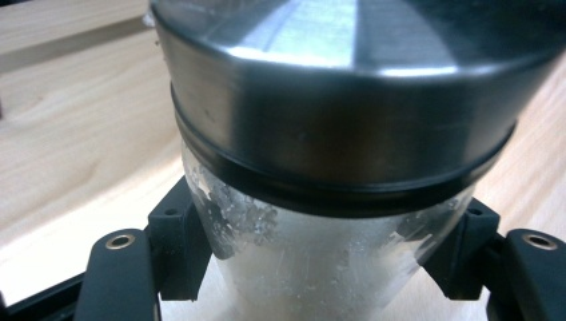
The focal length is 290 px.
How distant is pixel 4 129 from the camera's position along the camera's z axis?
181 millimetres

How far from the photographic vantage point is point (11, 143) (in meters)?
0.172

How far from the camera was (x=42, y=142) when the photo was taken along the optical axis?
174mm

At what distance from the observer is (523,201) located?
0.541 ft

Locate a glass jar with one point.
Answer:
[314, 266]

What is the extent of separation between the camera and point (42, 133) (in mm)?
179

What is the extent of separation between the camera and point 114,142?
175 mm

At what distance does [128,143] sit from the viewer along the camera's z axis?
0.572ft
